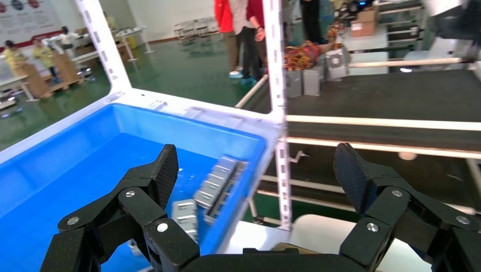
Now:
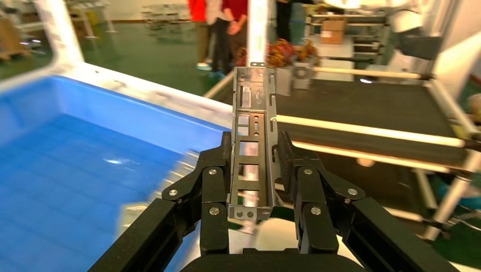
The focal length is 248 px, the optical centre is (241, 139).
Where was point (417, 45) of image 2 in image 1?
[456, 26]
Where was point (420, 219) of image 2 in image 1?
[473, 212]
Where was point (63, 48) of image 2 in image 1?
[115, 78]
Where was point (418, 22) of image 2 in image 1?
[455, 2]
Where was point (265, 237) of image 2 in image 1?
[300, 233]
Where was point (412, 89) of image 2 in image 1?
[452, 75]
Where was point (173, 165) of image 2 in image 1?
[211, 168]
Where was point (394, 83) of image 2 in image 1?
[436, 69]
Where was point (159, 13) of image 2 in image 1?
[189, 28]
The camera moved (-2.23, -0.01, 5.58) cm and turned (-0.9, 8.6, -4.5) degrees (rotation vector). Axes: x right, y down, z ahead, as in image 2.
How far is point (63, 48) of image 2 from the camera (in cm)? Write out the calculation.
Same point in image 1: (115, 78)
Lens distortion: small
With the camera's turn undone = (115, 78) rotated by (0.9, -8.6, 4.5) degrees = (69, 56)
Shift in y = 56 - 48 = 8 px, too small to triangulate
Depth ≈ 56.9 cm
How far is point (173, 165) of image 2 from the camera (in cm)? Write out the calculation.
Same point in image 1: (211, 168)
Lens distortion: small
With the camera's turn undone = (211, 168) rotated by (0.9, -8.6, 4.5) degrees = (170, 161)
Shift in y = 161 - 165 = -4 px, too small to triangulate
Depth ≈ 38.2 cm
